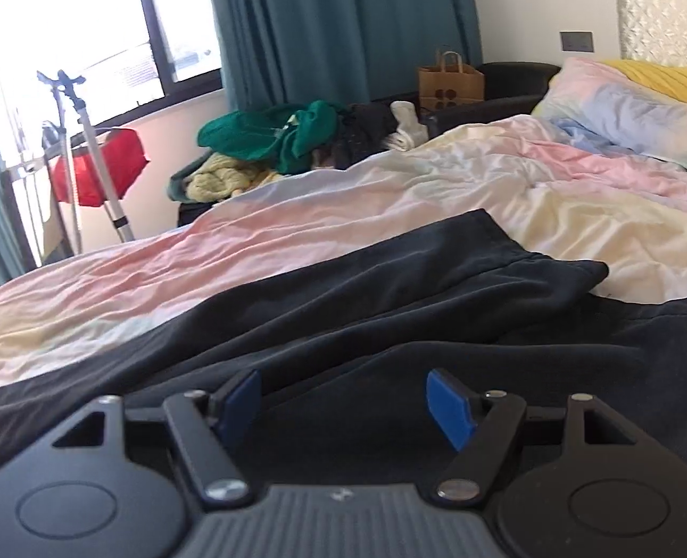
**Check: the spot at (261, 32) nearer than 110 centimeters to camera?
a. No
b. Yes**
a. No

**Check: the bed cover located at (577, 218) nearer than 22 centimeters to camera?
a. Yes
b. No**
b. No

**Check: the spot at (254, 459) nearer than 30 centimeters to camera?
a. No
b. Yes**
b. Yes

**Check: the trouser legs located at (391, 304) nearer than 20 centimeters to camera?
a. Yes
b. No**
b. No

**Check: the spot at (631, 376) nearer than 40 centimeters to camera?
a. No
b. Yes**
b. Yes

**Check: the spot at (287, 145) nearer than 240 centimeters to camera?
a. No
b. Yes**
b. Yes

